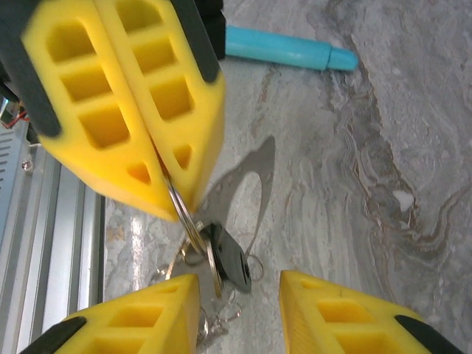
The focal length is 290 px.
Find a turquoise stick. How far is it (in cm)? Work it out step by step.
Position in the image: (287, 50)
Edge pixels: (288, 64), (293, 37)
Span in pixels = √((293 − 288)² + (64 − 37)²) = 27 px
True span ≈ 3.2 cm
Depth = focal length × true span ÷ span in pixels = 290 × 3.2 ÷ 27 = 34.4 cm
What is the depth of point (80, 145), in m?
0.07
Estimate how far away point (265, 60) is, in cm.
36.7
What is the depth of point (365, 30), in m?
0.40
